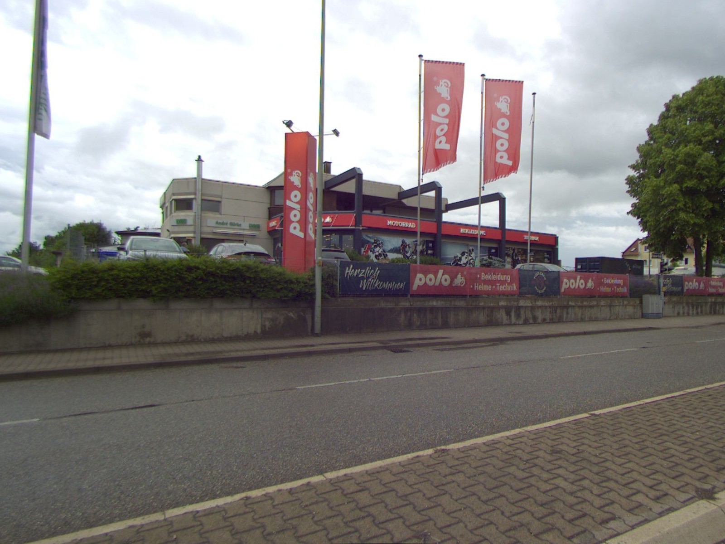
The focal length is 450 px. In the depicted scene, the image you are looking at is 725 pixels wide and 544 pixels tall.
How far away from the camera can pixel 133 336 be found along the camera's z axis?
415 inches

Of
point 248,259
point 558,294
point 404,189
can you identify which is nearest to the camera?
point 248,259

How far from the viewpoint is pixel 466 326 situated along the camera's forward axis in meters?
14.6

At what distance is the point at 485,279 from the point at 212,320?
952cm

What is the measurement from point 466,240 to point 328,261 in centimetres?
2625

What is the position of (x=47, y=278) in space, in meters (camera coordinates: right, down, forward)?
(-6.64, 0.14, 9.83)

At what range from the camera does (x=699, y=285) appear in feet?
78.6

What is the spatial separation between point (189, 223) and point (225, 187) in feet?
12.3

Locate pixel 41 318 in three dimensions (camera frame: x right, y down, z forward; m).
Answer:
(-6.69, 0.93, 9.73)

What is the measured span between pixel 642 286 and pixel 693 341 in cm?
1124

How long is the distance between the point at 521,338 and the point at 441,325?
2847mm

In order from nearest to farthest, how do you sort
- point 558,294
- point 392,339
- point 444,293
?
point 392,339 < point 444,293 < point 558,294

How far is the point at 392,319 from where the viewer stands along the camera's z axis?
45.5 ft

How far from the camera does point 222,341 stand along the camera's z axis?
10952mm

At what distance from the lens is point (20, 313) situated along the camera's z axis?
9393 millimetres

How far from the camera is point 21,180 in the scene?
34.6ft

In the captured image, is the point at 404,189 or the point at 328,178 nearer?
the point at 328,178

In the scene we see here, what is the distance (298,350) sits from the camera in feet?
32.9

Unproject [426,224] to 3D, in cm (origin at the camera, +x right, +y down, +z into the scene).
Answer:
(503, -362, 3478)

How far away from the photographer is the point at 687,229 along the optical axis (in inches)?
1279

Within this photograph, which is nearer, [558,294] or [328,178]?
[558,294]

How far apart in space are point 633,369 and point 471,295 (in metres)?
8.27

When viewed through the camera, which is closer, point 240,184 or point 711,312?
point 711,312
